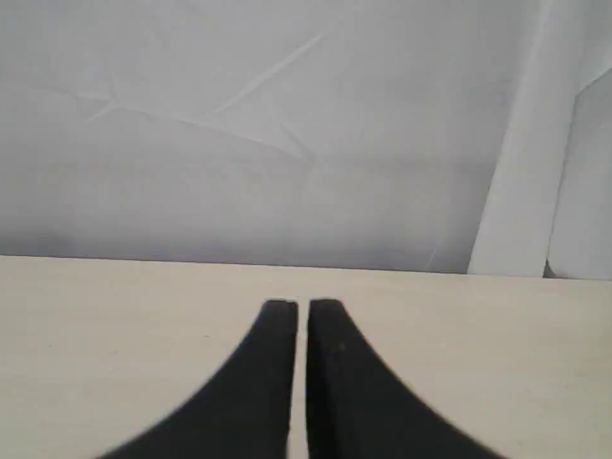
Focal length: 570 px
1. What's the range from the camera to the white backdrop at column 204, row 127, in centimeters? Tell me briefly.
It's about 66.1cm away.
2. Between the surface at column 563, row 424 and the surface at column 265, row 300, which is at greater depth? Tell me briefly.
The surface at column 265, row 300 is farther.
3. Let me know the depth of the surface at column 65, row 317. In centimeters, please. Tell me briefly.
The camera is 55.0cm from the surface at column 65, row 317.
